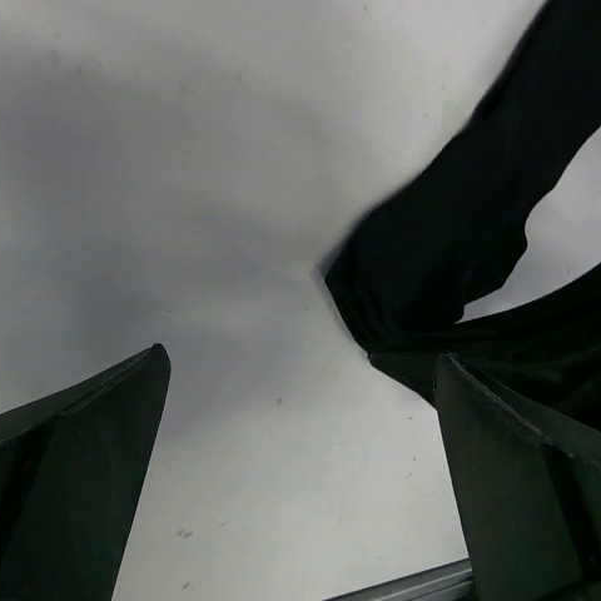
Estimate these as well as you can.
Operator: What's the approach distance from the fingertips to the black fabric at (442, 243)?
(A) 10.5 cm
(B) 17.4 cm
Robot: A
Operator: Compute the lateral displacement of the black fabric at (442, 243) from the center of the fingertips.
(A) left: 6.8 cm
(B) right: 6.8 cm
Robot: B
